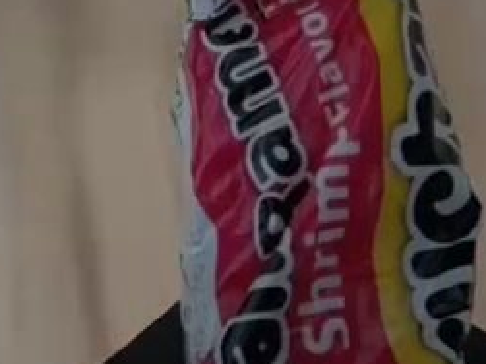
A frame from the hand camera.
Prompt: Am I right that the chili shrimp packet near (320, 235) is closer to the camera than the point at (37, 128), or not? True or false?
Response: true

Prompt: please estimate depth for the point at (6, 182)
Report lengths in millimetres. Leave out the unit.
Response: 290

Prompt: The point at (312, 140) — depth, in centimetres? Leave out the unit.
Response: 6.9

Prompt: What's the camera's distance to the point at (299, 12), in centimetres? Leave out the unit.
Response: 7.5

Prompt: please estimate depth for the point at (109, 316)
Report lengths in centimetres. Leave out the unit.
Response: 29.3

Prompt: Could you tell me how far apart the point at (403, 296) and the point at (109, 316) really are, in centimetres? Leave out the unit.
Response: 24.6

